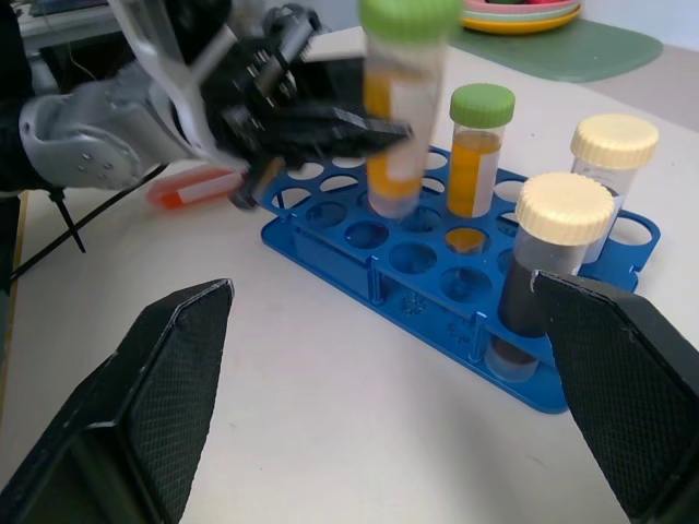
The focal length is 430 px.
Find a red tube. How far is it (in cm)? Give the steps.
Location: (202, 189)
Opposite edges: (190, 169), (199, 203)
Size in the image = sqrt((199 - 190)^2 + (203 - 169)^2) = 35 px
Physical size ≈ 3.0 cm
Distance from the camera = focal length * physical size / size in the image = 430 * 3.0 / 35 = 36.9 cm
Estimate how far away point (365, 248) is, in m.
0.268
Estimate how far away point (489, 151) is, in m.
0.246
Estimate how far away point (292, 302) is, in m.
0.289
